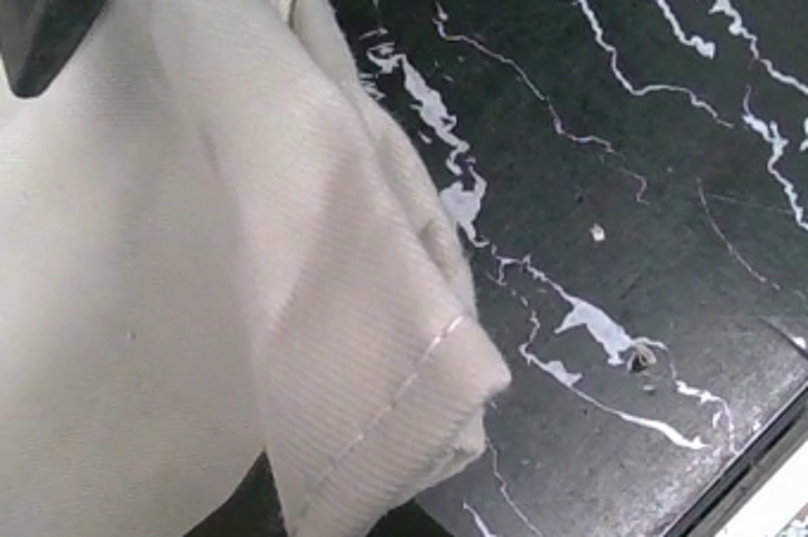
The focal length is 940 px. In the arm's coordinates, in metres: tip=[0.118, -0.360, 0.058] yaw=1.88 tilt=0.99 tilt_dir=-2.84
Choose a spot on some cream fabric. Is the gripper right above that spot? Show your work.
Cream fabric: pixel (60, 302)
Going straight down, the gripper lands at: (327, 448)
Error right in the image: about -0.054 m
Error up in the image: about 0.030 m
Image right, in the arm's axes = (cos(yaw), sin(yaw)) = (cos(1.88), sin(1.88)) = (-0.304, 0.953)
Image up, in the arm's axes = (-sin(yaw), cos(yaw)) = (-0.953, -0.304)
Move = error right * image right + error up * image up = -0.054 * (-0.304, 0.953) + 0.030 * (-0.953, -0.304) = (-0.012, -0.061) m
Goal = tip + move = (0.118, -0.360) + (-0.012, -0.061) = (0.106, -0.421) m
Distance to move = sqrt((-0.012)^2 + (-0.061)^2) = 0.062 m
Lined up (within 0.02 m)? 0.062 >= 0.02, so no
